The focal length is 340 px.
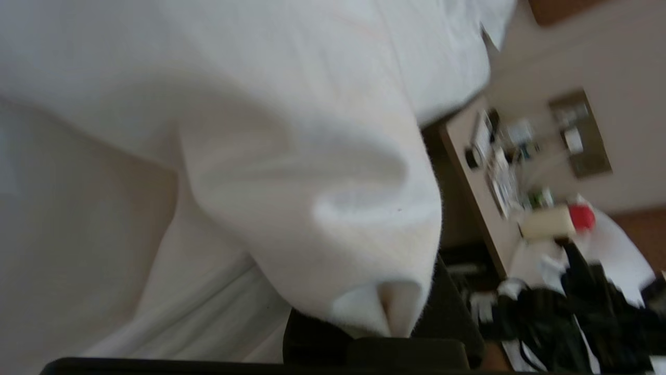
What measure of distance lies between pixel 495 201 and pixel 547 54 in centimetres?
45.0

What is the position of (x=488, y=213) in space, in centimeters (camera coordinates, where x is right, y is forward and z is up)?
(34.3, 76.0, -4.6)

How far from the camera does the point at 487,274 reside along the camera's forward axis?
34.62 inches

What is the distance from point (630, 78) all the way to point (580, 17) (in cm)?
20.0

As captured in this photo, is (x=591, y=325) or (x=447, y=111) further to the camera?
(x=447, y=111)

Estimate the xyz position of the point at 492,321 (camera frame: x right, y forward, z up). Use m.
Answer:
(0.257, 0.554, -0.211)

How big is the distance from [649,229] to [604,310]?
2.191 ft

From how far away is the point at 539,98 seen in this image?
3.151 ft

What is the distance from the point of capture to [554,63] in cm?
91.4

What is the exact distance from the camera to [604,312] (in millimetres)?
450

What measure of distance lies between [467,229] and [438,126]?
1.020 feet

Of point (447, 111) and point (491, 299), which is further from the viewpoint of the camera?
point (447, 111)

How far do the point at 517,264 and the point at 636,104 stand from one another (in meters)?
0.523

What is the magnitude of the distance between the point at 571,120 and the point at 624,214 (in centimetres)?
31.5

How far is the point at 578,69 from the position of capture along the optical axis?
2.934 ft

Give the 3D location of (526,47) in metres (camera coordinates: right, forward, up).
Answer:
(0.530, 0.934, 0.404)

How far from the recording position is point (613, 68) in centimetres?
85.8

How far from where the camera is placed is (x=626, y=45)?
2.730 ft

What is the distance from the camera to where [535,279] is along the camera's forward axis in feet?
2.315

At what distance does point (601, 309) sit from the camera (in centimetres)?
45.4

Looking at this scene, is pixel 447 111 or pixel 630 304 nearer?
pixel 630 304
